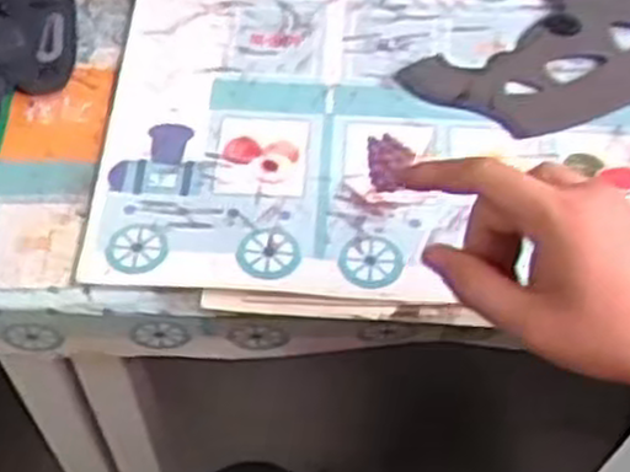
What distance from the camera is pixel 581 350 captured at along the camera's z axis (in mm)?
443

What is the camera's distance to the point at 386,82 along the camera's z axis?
697 mm

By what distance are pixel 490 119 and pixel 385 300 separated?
6.27 inches

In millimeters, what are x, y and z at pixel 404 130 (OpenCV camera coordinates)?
(61, -71, 674)

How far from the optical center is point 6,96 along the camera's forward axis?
677 mm

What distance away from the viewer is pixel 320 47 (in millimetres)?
711

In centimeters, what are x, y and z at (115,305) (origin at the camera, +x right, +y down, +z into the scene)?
(-12.4, 4.3, 60.4)

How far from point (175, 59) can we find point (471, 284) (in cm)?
32.3

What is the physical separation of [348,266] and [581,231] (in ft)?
0.680

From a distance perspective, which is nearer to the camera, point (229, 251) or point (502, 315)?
point (502, 315)

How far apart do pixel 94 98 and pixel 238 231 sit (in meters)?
0.152

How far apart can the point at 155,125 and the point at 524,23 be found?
27.8 centimetres

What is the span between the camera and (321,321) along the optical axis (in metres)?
0.612

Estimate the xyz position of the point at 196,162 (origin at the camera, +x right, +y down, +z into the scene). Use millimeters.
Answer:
(-80, -49, 657)

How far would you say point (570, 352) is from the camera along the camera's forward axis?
446 millimetres

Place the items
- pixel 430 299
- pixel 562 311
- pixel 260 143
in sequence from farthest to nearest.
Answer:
pixel 260 143 → pixel 430 299 → pixel 562 311

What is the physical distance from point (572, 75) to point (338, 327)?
253mm

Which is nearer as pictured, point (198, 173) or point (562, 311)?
point (562, 311)

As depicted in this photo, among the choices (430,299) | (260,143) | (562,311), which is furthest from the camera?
(260,143)

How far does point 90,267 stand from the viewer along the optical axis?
61.2 centimetres

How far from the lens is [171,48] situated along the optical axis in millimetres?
707

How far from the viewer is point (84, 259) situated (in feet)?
2.025

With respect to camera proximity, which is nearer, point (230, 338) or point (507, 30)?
point (230, 338)
